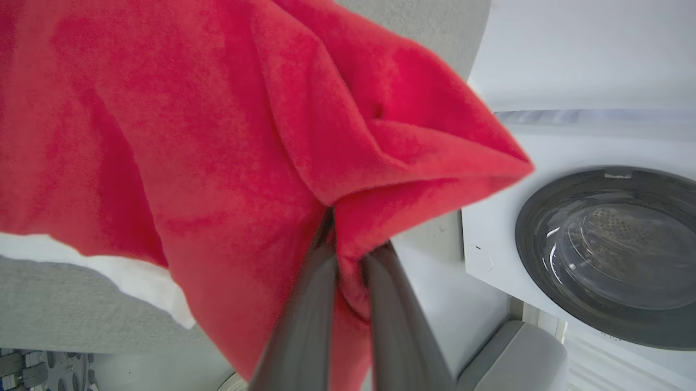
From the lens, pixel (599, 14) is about 44.3 cm away.
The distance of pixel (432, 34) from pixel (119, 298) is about 29.9 cm.
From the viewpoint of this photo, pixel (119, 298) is 15.0 cm away.
